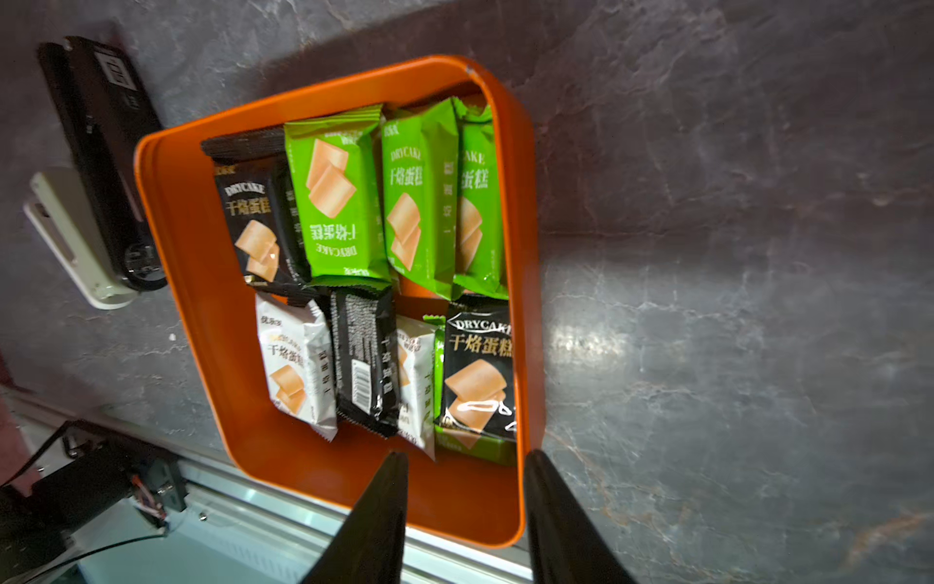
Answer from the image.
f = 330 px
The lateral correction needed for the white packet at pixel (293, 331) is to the left.
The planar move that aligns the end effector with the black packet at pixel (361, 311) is 0.053 m left and 0.000 m up.
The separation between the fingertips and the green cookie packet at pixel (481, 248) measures 0.082 m.
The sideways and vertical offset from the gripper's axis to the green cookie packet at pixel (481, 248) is 0.008 m right and 0.037 m up.
